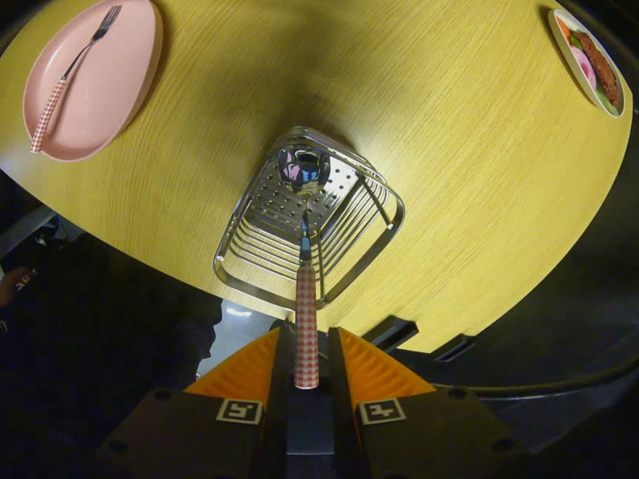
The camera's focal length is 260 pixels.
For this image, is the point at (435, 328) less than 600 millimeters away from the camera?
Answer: yes
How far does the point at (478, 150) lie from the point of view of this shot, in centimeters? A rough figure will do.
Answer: 20 centimeters
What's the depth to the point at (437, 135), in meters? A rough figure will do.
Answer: 0.19 meters
